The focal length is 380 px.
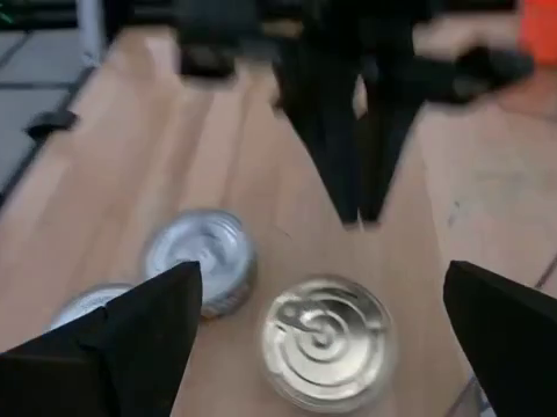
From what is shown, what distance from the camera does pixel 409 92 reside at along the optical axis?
17.7 centimetres

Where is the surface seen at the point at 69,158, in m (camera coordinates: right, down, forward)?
(-0.230, -0.055, 0.415)

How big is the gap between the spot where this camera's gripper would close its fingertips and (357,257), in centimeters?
20.5

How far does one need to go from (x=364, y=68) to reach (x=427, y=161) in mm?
216

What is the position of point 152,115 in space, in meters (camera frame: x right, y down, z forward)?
(-0.150, -0.111, 0.449)

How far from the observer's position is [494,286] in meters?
0.083

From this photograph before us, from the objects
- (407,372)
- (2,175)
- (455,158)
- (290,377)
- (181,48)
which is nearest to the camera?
(181,48)

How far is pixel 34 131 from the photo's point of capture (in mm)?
445

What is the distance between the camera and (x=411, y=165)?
36.3cm

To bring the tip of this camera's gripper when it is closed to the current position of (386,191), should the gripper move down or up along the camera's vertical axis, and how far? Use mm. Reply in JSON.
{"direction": "up", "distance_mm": 28}

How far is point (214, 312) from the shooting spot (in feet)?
0.901

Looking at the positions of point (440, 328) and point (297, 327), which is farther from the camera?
point (440, 328)

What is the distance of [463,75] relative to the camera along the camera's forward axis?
0.191m

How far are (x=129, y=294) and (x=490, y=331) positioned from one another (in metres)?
0.081

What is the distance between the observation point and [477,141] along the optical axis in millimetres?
375

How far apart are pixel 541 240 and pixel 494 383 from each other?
273 mm

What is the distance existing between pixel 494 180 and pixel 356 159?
228 mm

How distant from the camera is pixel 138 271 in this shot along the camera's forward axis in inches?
12.49

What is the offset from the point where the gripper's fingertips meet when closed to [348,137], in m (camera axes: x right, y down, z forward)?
(0.020, -0.053, 0.067)

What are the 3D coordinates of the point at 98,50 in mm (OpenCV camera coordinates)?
(-253, -222, 528)

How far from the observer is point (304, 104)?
182 millimetres

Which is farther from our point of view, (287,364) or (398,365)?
(398,365)

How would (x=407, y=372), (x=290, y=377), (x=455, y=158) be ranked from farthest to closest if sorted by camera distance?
(x=455, y=158) > (x=407, y=372) > (x=290, y=377)

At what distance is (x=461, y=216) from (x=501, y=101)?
6.66 inches

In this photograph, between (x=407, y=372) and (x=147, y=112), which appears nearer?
(x=407, y=372)

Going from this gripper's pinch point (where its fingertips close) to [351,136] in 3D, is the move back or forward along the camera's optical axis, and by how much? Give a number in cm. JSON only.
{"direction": "forward", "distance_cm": 6.8}

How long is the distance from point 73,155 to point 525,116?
0.489 m
